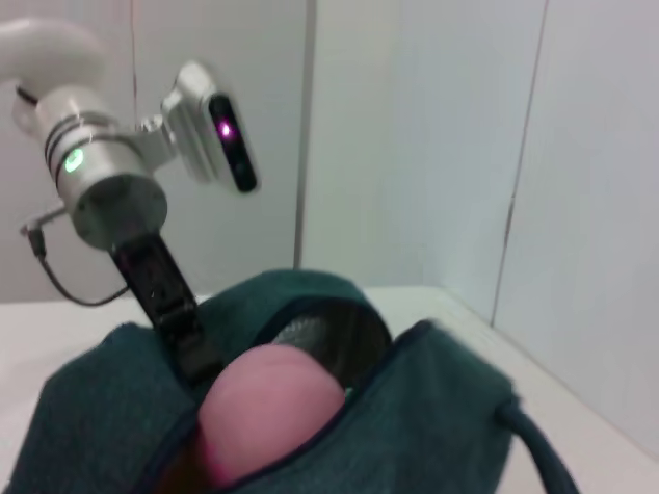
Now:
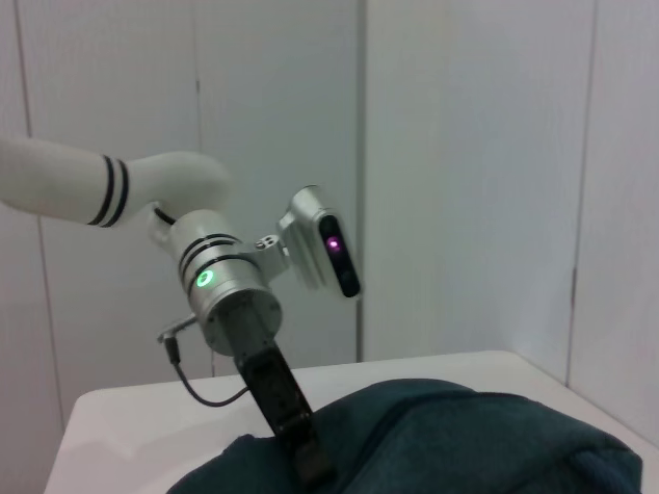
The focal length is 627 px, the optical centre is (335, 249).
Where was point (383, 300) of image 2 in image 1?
[319, 228]
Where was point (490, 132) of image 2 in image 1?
[438, 53]
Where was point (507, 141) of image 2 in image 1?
[455, 64]
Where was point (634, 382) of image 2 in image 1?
[558, 325]
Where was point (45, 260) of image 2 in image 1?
out of view
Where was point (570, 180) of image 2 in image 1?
[515, 110]
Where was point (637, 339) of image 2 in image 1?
[566, 282]
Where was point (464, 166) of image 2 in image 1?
[409, 90]
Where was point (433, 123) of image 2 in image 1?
[381, 40]
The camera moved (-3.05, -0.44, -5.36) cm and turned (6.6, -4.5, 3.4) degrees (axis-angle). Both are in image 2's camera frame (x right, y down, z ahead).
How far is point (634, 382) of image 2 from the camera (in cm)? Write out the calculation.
In image 1: (558, 325)
Lens distortion: small
With the camera's turn undone = (558, 325) rotated by (-6.6, 4.5, -3.4) degrees = (627, 388)
Shift in x = 627 - 634 = -7 px, too small to triangulate
Depth by eye ≈ 66.6 cm
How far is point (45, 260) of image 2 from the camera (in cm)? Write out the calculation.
In image 1: out of view, so can't triangulate
Depth by eye ≈ 142.2 cm
